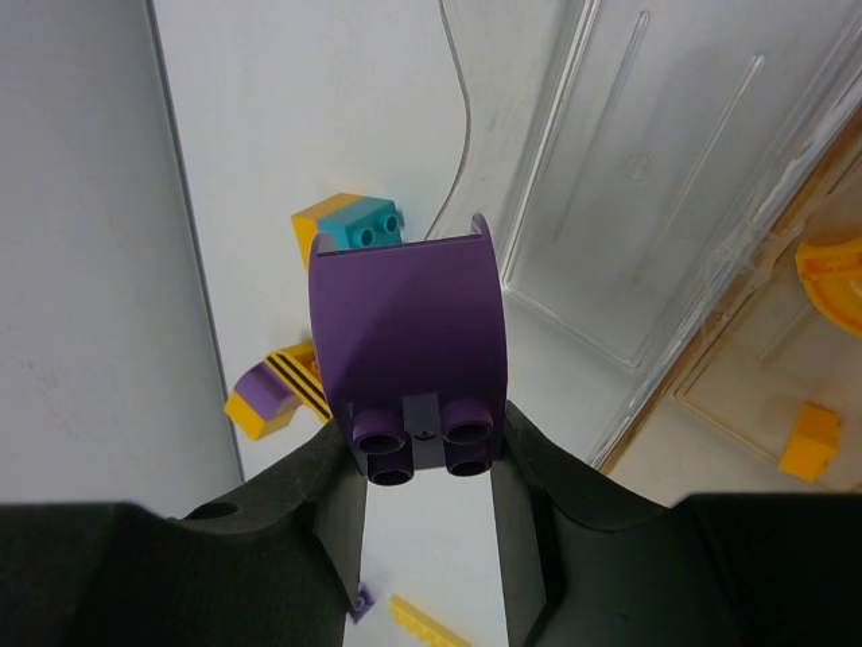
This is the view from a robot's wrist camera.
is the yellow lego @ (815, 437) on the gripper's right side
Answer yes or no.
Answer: Yes
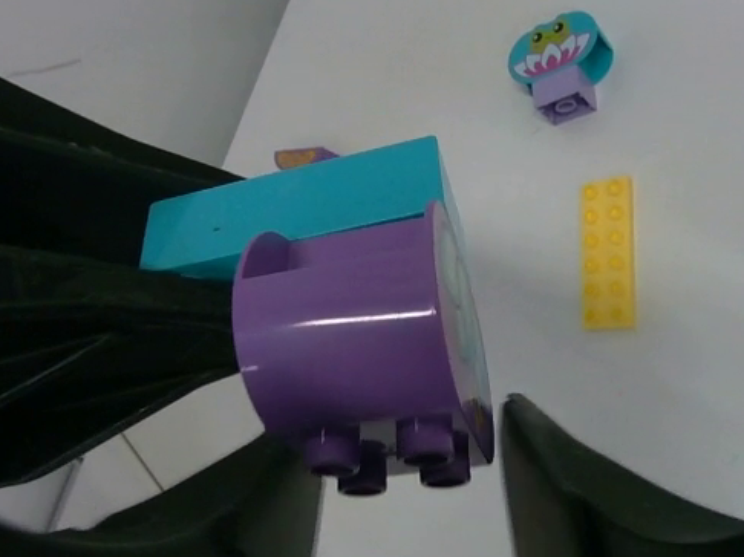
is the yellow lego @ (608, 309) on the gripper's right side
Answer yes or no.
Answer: Yes
